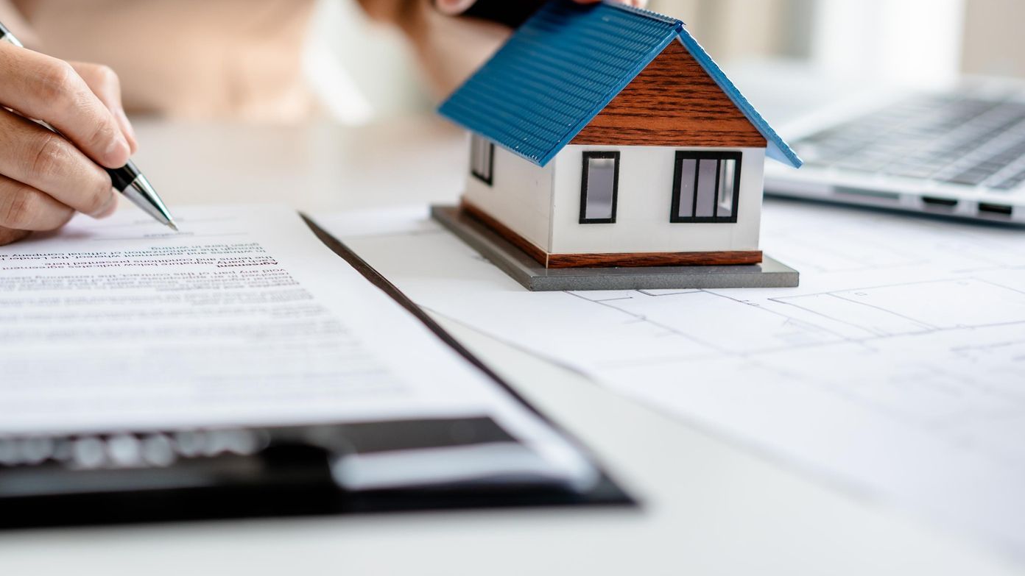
1. Distance of the model house at <613, 141> from the lens?
0.483 metres.
2. What would you say the width of the model house at <613, 141> is?
0.094 metres.
3. What is the length of the gray base of model house at <604, 274> at its widest or tallest, whichever is longer?
0.108 metres.
4. How much is the distance from the blue roof at <576, 76> to the model house at <613, 141>?
0.026 metres.
